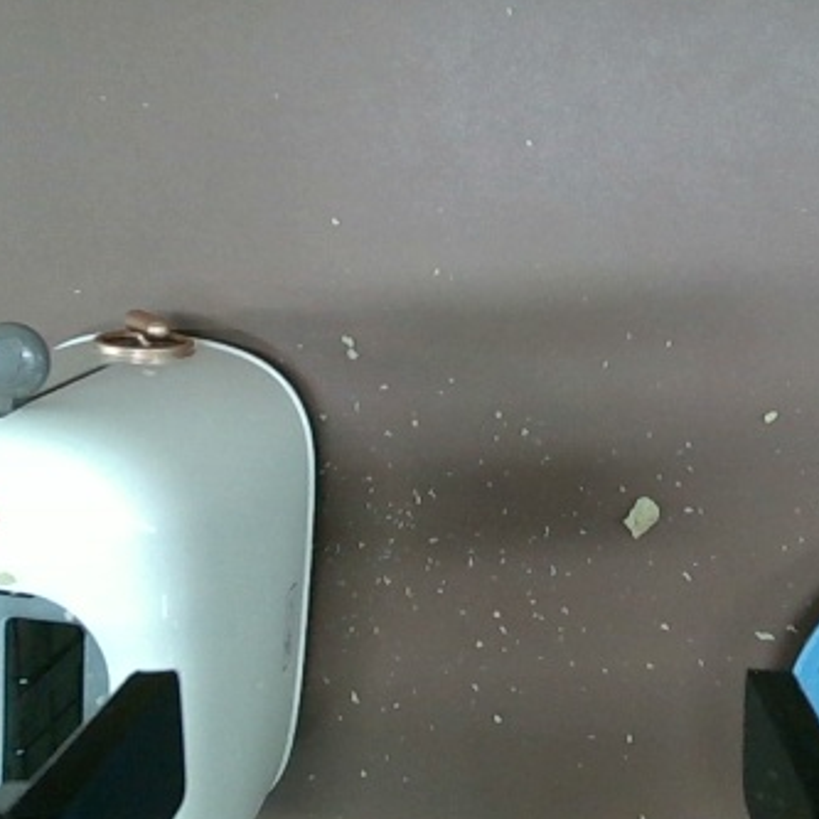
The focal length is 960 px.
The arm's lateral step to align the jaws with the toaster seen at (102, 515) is 4.6 inches to the left.
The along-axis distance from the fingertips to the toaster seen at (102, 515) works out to 4.7 inches.
